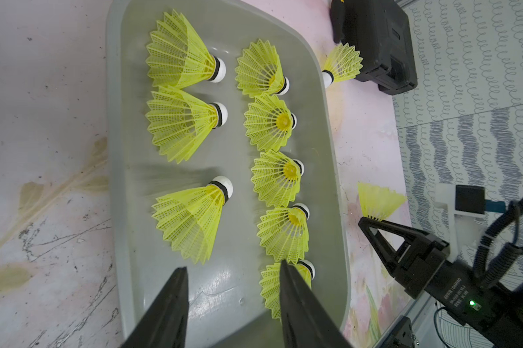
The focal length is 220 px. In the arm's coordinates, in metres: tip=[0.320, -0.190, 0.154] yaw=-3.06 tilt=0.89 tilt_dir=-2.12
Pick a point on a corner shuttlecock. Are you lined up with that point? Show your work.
Corner shuttlecock: pixel (260, 78)
Spot straight below the gripper: (147, 241)
Gap right in the picture ~ 0.114 m
Gap up in the picture ~ 0.172 m
Picture right, in the arm's axes = (cos(yaw), sin(yaw)) = (cos(-3.06), sin(-3.06)) = (-0.997, -0.082)
Picture up, in the arm's axes = (-sin(yaw), cos(yaw)) = (0.082, -0.997)
Move = gap right * picture right + gap up * picture up = 0.114 * (-0.997, -0.082) + 0.172 * (0.082, -0.997) = (-0.100, -0.181) m
Goal = tip + move = (0.320, -0.190) + (-0.100, -0.181) = (0.220, -0.371) m
Distance to move = sqrt((-0.100)**2 + (-0.181)**2) = 0.207 m
Lined up (within 0.02 m)? 0.207 >= 0.02, so no
